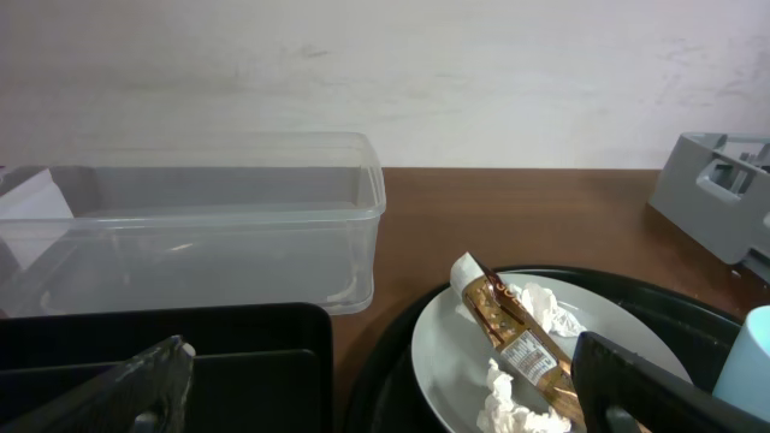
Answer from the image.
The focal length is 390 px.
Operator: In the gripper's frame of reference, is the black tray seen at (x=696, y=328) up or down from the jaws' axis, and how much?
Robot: 0.163 m down
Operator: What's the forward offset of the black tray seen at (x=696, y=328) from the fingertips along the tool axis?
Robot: 0.190 m
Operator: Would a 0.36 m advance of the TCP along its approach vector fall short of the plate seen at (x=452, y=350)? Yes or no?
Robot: no
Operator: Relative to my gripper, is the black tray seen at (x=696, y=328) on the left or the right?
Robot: right
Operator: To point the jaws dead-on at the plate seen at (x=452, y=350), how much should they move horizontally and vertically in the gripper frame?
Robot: 0.053 m to the right, then 0.154 m down
